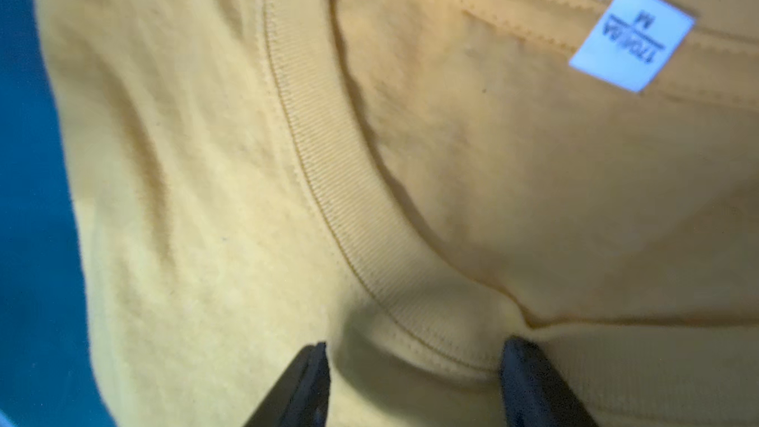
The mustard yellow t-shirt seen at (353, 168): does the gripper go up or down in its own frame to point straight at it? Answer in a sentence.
In gripper coordinates, pointing straight at the mustard yellow t-shirt seen at (353, 168) requires the gripper to move up.
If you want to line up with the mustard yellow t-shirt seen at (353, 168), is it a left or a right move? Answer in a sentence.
The side of the gripper that the mustard yellow t-shirt seen at (353, 168) is on is the left.
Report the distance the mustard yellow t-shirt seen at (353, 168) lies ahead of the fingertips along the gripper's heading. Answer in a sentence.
To be level with the mustard yellow t-shirt seen at (353, 168), the gripper must still advance 1.0 in.
